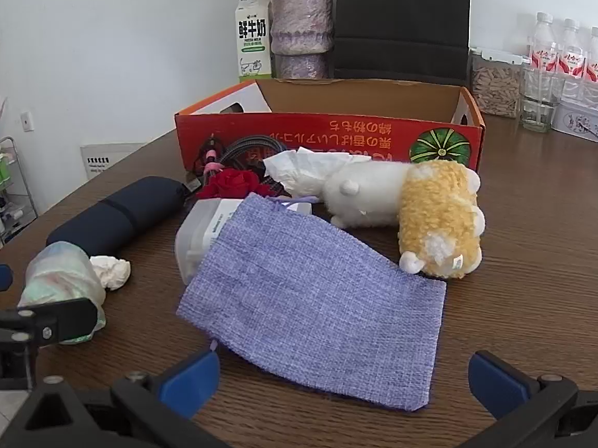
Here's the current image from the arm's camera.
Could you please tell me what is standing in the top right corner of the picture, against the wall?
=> Clear plastic bottles
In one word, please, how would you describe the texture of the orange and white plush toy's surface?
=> Fluffy
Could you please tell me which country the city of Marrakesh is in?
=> Morocco
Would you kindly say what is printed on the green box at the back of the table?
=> The box is red, with Japanese writing and a green pumpkin
